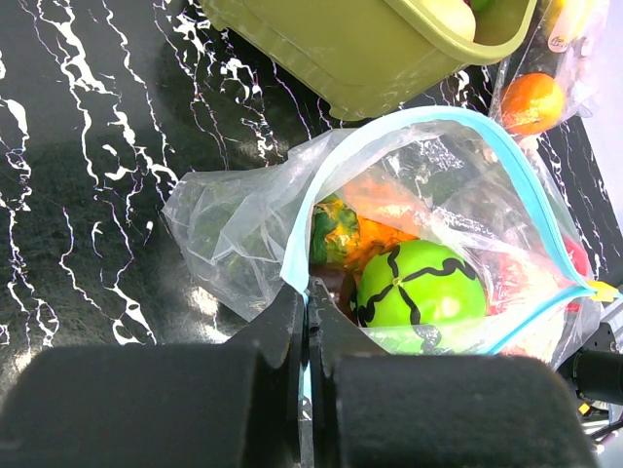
Prompt: With the camera as the reference point, is the round yellow-orange fruit at (532, 99) farther or closer than the green ball at (419, 283)?
Response: farther

Prompt: To get to the green ball at (419, 283), what vertical direction in the photo does the green bin at (368, 54) need to move in?
Response: down

Prompt: Which way, left or right, should the green ball at (419, 283) be dragged across the image to reach the round yellow-orange fruit at (532, 99)?
Response: right

